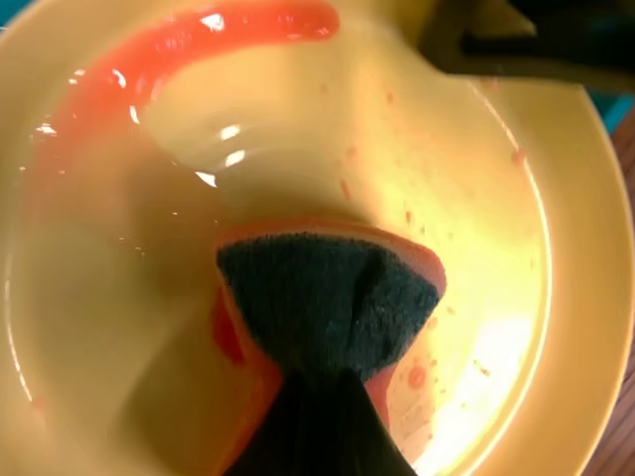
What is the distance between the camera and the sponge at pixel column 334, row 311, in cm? approx. 8.9 cm
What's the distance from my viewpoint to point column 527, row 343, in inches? approx. 5.8 in
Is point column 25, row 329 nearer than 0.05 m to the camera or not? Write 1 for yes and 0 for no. 0
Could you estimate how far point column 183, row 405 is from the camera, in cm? approx. 12.4 cm
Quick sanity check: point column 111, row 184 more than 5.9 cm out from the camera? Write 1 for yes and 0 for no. 1
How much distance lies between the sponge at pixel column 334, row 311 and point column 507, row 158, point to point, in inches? approx. 3.2 in
